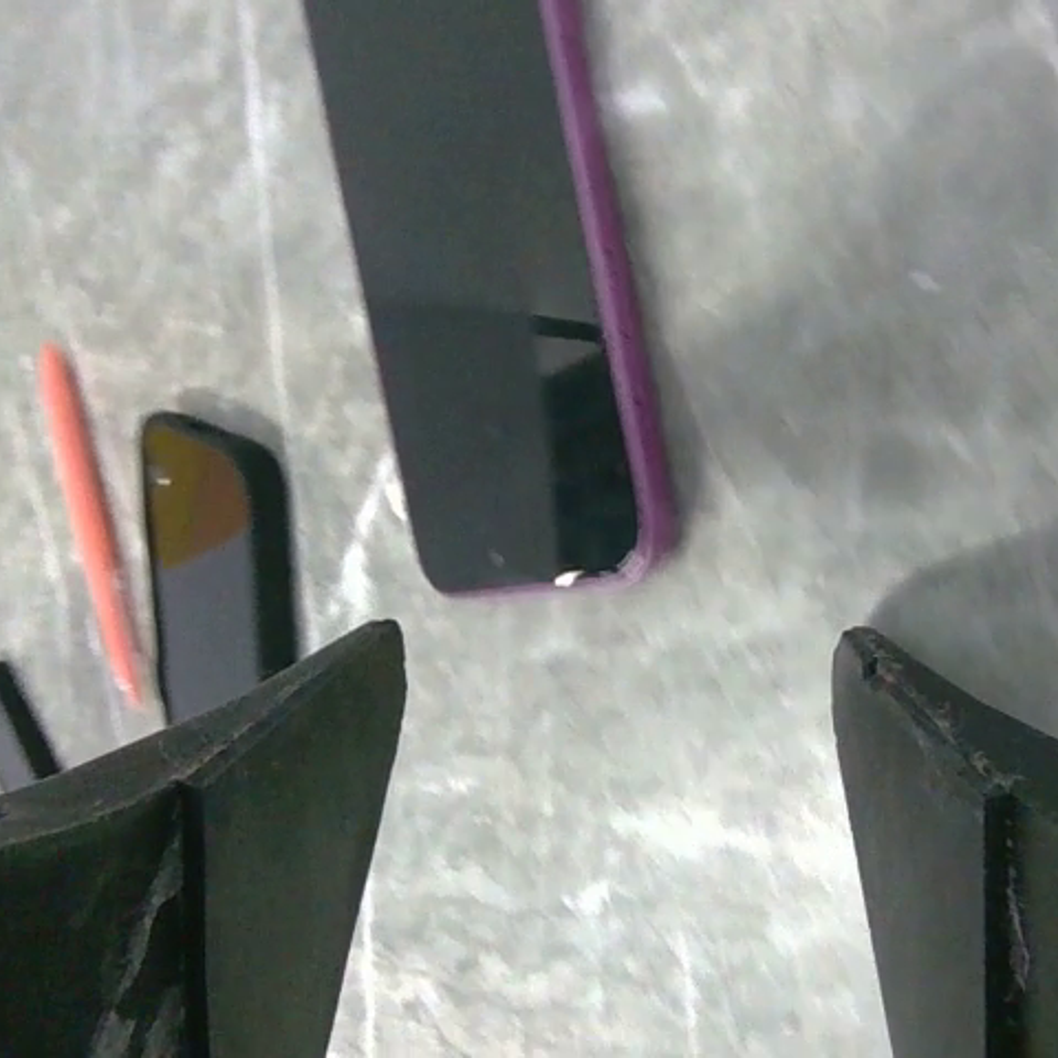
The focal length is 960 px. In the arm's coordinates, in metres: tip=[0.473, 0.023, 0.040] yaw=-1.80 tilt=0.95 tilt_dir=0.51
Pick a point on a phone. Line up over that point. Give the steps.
Phone: at (455, 76)
Where the gripper would land: (731, 605)
Offset right in the picture ≈ -0.060 m
Offset up in the picture ≈ 0.095 m
Picture right, in the arm's axes = (cos(yaw), sin(yaw)) = (cos(-1.80), sin(-1.80)) = (-0.227, -0.974)
Picture up, in the arm's axes = (-sin(yaw), cos(yaw)) = (0.974, -0.227)
Move = offset right · picture right + offset up · picture up = -0.060 · (-0.227, -0.974) + 0.095 · (0.974, -0.227) = (0.106, 0.037) m
Goal = tip + move = (0.473, 0.023) + (0.106, 0.037) = (0.579, 0.060) m
Distance to move = √(0.106² + 0.037²) = 0.112 m
Lined up already (within 0.02 m)? 0.112 ≥ 0.02, so no
